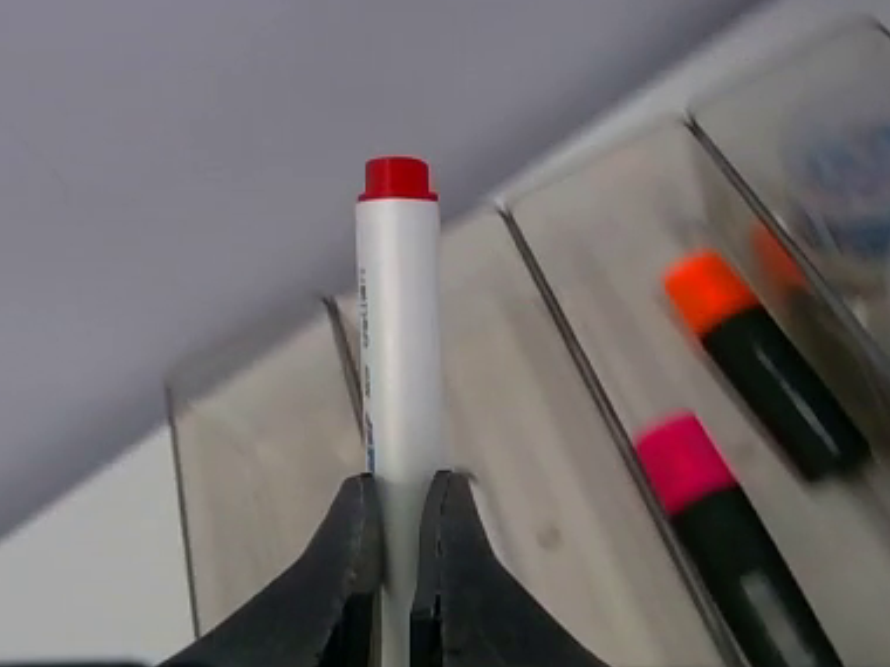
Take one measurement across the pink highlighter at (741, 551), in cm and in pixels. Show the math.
Actual size ~ 2.5 cm
Edge pixels: (701, 575), (767, 536)
Apparent size = sqrt((767 - 701)**2 + (575 - 536)**2) = 77 px
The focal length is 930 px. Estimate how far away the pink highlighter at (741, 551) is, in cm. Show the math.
Distance = focal length * actual size / apparent size = 930 * 2.5 / 77 = 30.2 cm
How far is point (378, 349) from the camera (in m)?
0.140
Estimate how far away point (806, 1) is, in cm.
45.2
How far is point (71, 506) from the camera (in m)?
0.447
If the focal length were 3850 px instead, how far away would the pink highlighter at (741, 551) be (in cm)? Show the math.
Distance = focal length * actual size / apparent size = 3850 * 2.5 / 77 = 125.0 cm
